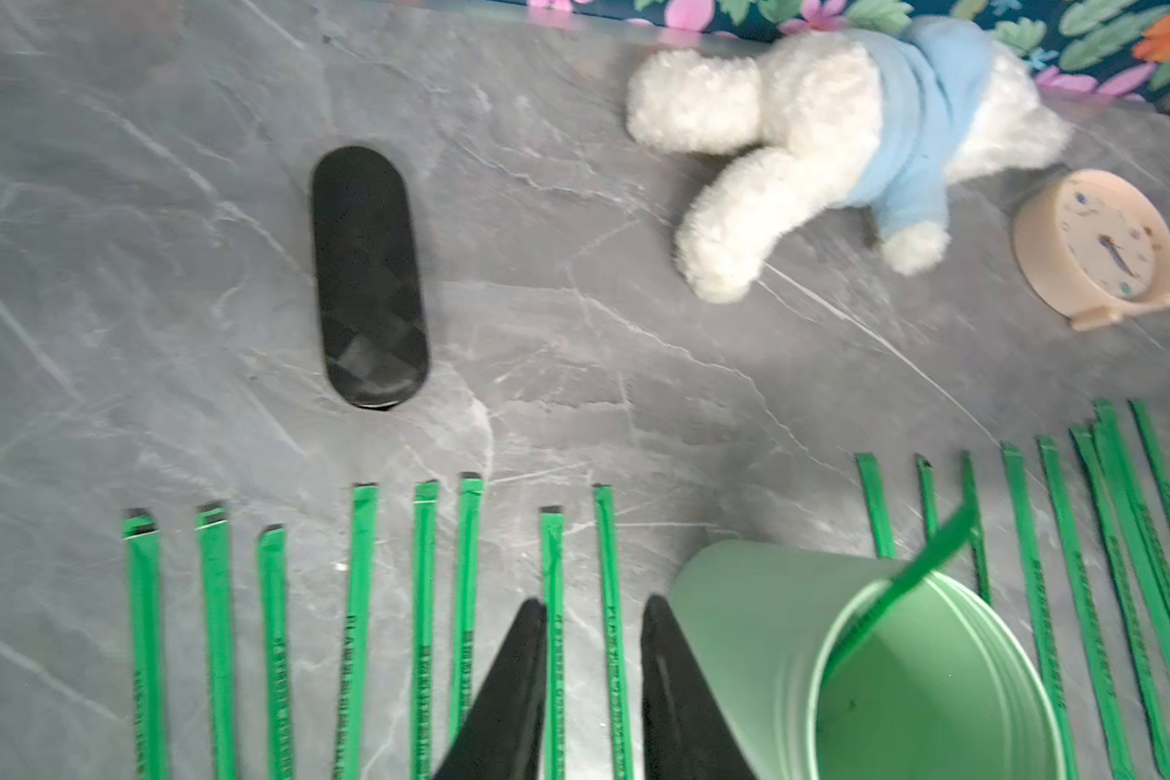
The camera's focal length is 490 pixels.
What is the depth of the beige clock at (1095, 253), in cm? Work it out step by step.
Actual size ~ 13.2 cm
Opposite edges: (1073, 173), (1115, 323)
Size in the image = sqrt((1115 - 1073)**2 + (323 - 173)**2) = 156 px
Depth = focal length * actual size / size in the image = 490 * 13.2 / 156 = 41.5 cm
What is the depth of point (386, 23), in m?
0.392
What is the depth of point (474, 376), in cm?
32.9
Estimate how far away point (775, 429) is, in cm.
35.7
